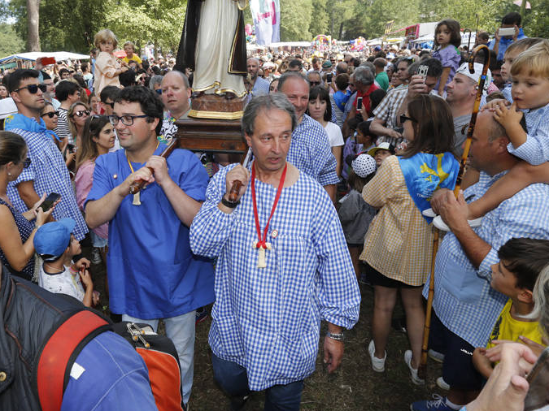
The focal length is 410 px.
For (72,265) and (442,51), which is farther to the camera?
(442,51)

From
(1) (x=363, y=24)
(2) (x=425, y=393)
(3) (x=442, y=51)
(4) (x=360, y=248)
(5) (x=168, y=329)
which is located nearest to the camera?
(5) (x=168, y=329)

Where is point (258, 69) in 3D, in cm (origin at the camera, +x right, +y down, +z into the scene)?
(-45, -343, 1018)

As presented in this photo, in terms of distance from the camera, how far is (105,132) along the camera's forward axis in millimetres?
4269

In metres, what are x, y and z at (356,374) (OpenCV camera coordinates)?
(0.71, 1.53, 3.88)

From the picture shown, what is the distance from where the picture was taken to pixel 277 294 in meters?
2.41

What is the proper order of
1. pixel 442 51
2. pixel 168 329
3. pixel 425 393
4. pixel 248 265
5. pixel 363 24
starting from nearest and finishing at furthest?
pixel 248 265
pixel 168 329
pixel 425 393
pixel 442 51
pixel 363 24

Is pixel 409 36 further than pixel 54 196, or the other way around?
pixel 409 36

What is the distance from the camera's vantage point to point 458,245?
286 cm

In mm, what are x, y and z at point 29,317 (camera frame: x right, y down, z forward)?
(-734, 336, 1137)

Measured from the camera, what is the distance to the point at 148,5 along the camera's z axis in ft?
62.9

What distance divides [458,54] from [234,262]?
564cm

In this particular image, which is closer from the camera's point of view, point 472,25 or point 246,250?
point 246,250

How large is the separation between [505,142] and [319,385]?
245 centimetres

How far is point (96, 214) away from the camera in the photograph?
2.58 metres

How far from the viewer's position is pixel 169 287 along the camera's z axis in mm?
2691

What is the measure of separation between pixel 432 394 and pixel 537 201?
203 centimetres

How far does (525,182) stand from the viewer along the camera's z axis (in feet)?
8.52

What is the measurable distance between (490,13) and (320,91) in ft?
126

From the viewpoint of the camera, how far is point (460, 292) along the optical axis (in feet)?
9.32

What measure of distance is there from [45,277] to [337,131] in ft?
12.3

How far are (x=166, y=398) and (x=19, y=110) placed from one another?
13.3ft

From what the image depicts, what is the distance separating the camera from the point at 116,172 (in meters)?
2.72
